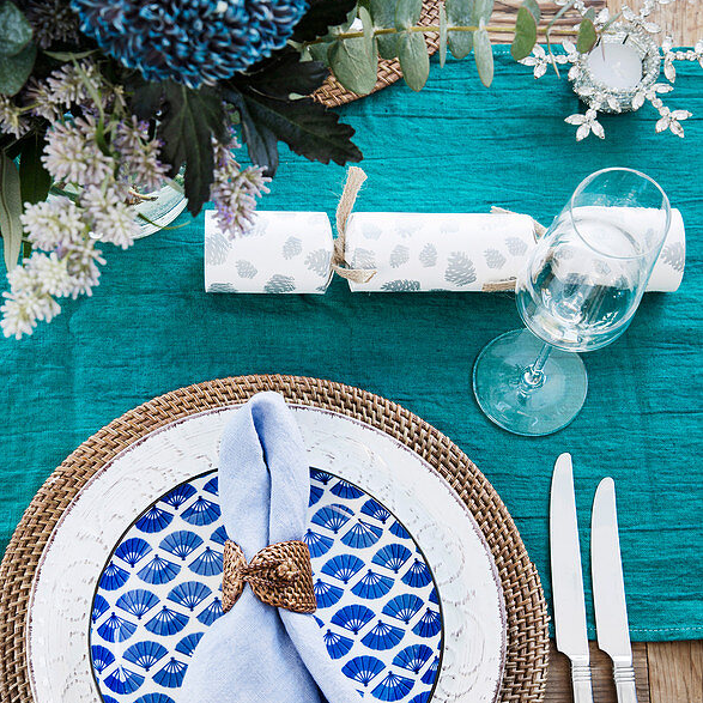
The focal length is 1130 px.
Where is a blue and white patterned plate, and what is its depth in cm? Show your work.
Pixel: (188, 604)
Edge pixels: (90, 613), (438, 598)
Apparent span = √((438 - 90)² + (613 - 598)²) = 348 px
Actual span ≈ 21.4 cm
Depth = focal length · actual span / apparent span = 1130 · 21.4 / 348 = 69.5 cm
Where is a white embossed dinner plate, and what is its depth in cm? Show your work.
Pixel: (176, 619)
Edge pixels: (25, 631), (496, 580)
Apparent span = √((496 - 25)² + (631 - 580)²) = 474 px
Actual span ≈ 29.0 cm
Depth = focal length · actual span / apparent span = 1130 · 29.0 / 474 = 69.1 cm
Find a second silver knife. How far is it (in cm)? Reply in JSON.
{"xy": [576, 641], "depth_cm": 72.4}
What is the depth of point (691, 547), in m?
0.74
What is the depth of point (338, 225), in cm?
72.2
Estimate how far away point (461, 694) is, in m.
0.69
